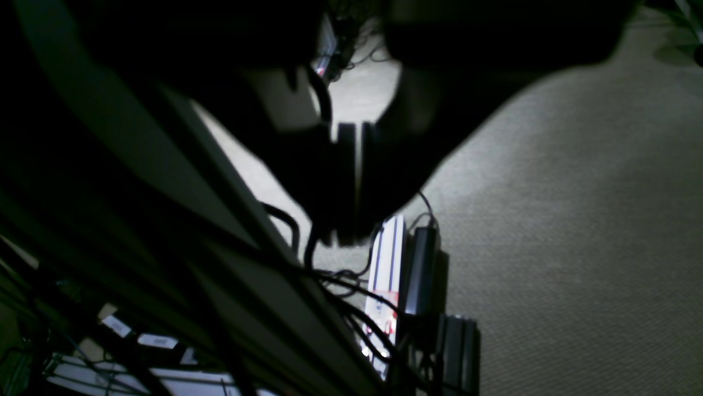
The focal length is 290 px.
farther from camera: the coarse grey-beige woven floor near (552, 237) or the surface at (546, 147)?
The surface at (546, 147)
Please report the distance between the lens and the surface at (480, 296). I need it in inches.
21.6 inches
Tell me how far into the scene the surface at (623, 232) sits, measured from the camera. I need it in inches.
22.5 inches
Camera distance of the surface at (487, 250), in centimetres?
60.6 centimetres
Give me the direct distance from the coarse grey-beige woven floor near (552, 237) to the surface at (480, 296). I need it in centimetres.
19.5 centimetres
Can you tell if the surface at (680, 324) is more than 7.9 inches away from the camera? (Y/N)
Y
